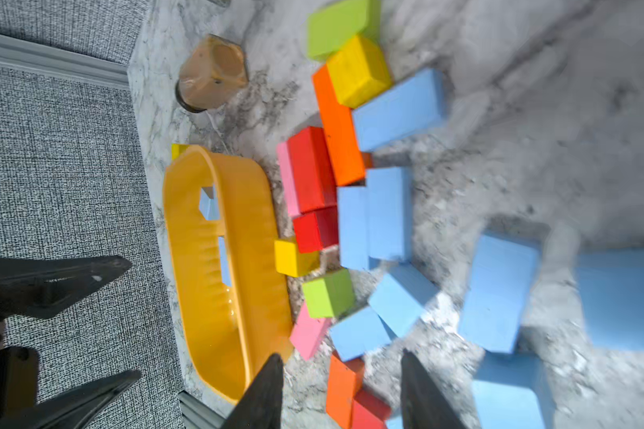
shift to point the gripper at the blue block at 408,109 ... right 40 mm, then up 70 mm
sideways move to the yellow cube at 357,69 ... right 9 mm
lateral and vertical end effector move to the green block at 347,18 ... right 2 mm, then up 122 mm
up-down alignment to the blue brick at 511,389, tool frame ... down 42 mm
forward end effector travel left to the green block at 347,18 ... 169 mm
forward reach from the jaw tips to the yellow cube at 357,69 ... 132 mm
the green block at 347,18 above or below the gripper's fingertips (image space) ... above
